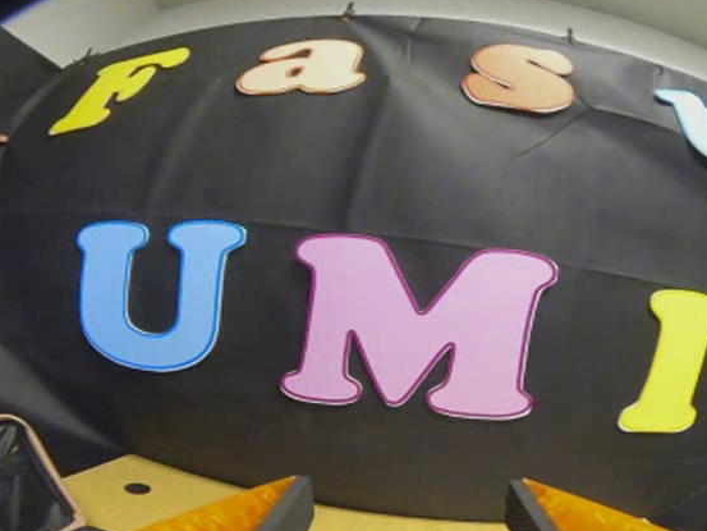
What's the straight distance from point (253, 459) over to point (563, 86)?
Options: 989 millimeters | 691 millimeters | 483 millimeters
989 millimeters
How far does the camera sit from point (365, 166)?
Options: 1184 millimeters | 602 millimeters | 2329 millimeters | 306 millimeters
602 millimeters
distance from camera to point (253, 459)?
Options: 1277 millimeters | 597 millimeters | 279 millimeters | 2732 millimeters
597 millimeters
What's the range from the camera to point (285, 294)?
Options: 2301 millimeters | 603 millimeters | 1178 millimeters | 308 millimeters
603 millimeters
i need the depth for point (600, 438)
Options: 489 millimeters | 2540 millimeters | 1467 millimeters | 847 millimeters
489 millimeters
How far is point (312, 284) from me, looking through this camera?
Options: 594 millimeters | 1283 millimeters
594 millimeters
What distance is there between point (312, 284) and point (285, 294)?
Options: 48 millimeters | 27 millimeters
48 millimeters
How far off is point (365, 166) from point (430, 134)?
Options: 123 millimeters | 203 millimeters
123 millimeters
